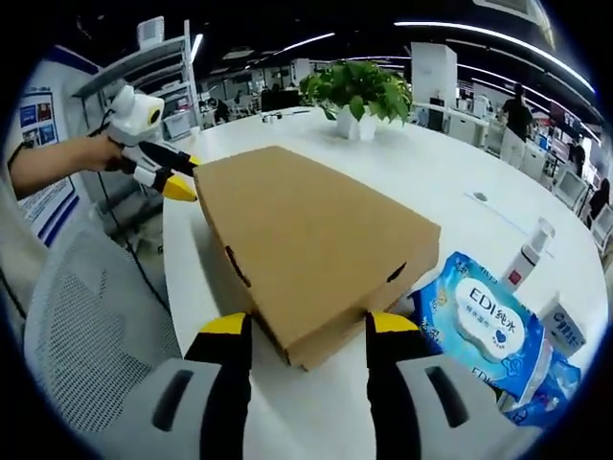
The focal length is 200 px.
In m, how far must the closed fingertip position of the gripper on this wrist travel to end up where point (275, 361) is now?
0.09

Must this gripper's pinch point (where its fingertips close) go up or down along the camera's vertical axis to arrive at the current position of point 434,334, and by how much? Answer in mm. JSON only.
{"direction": "down", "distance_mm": 36}

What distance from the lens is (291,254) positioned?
0.12 metres

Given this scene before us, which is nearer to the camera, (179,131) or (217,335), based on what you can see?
(217,335)

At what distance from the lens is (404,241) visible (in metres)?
0.13

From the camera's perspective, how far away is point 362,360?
15.2 cm

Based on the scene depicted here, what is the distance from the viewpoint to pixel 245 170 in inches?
9.11

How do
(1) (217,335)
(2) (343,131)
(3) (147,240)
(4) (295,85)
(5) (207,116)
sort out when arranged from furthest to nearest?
(4) (295,85) > (5) (207,116) > (3) (147,240) > (2) (343,131) > (1) (217,335)

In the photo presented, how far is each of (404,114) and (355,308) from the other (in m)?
0.65

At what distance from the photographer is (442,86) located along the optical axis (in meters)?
3.18

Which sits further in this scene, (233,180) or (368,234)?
(233,180)

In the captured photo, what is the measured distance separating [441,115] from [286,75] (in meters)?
4.71

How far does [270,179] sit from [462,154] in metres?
0.74

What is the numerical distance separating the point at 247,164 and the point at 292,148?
40.2 centimetres

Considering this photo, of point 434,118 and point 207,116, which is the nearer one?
point 434,118

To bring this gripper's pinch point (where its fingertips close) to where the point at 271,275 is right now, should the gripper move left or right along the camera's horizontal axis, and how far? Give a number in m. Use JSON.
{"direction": "left", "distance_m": 0.031}

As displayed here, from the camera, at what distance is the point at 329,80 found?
51.0 cm

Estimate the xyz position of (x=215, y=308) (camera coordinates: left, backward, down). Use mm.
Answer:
(107, -205, 95)

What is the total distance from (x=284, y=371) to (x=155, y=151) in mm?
341

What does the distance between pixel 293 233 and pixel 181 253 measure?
243 mm

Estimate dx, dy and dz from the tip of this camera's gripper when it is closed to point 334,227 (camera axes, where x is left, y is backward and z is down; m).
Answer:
(-0.008, -0.014, -0.055)

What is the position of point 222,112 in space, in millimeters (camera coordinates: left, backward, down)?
(2406, -4718, -3234)

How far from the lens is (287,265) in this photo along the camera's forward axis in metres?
0.12

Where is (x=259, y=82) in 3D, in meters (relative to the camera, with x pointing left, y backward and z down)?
(1.517, -5.045, -4.506)

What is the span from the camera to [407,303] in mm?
191

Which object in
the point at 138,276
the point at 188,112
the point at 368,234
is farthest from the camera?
the point at 188,112

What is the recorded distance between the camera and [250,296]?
0.10 m
